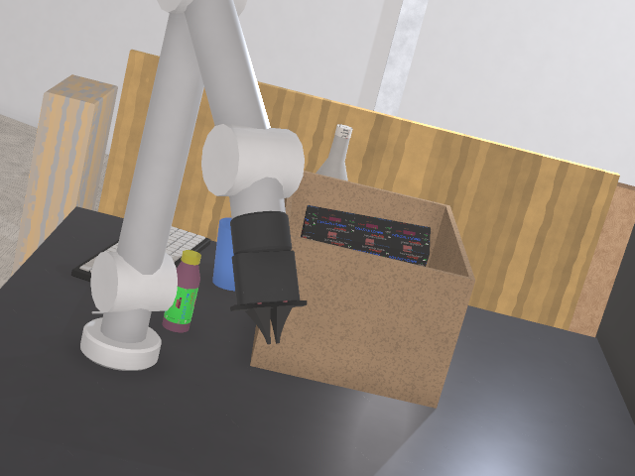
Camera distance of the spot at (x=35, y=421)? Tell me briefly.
The spot at (x=35, y=421) is at a depth of 1.54 meters.
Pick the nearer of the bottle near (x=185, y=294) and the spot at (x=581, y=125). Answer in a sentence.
Between the bottle near (x=185, y=294) and the spot at (x=581, y=125), the lens is nearest to the bottle near (x=185, y=294).
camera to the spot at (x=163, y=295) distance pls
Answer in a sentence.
The range from the camera to the spot at (x=163, y=295) is 1.74 meters.
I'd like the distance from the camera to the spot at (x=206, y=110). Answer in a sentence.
The spot at (x=206, y=110) appears at a camera distance of 2.62 meters.
